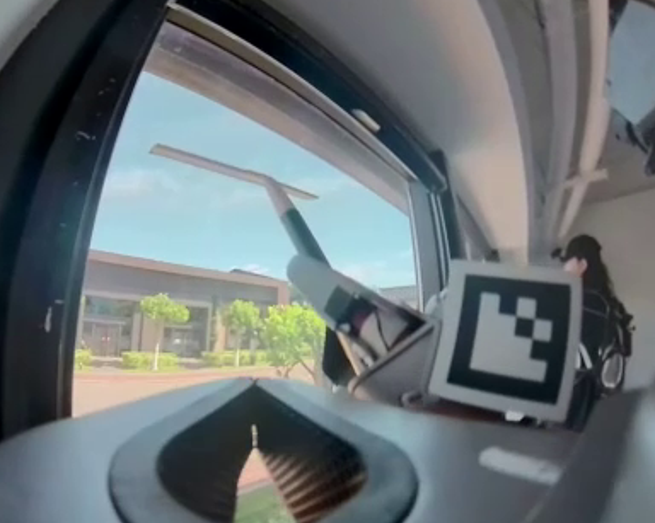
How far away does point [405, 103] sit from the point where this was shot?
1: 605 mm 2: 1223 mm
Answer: 1
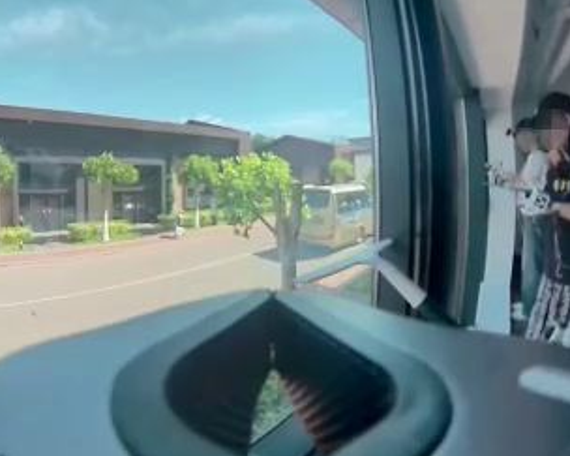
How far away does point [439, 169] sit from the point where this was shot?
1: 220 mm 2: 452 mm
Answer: 2
